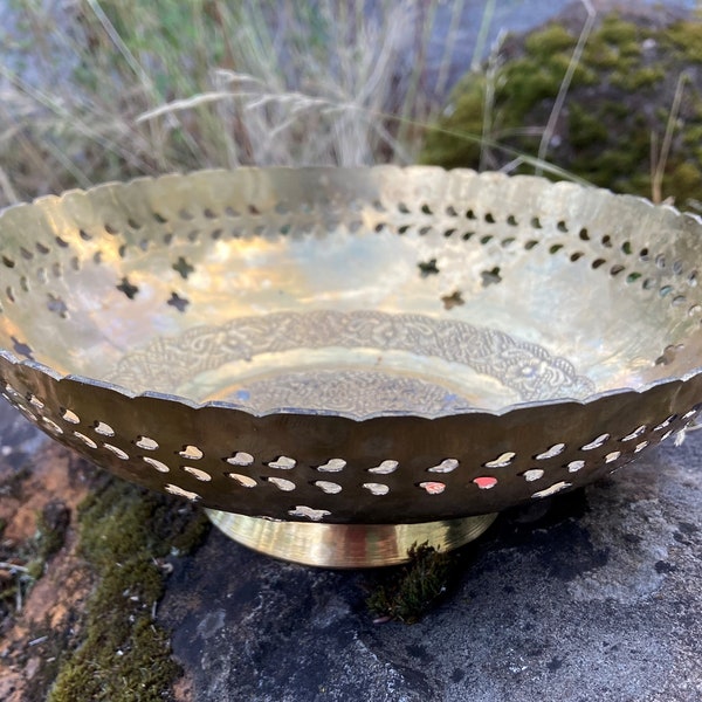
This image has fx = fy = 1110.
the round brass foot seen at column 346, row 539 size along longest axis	8.9 centimetres
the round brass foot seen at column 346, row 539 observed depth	36.1 centimetres
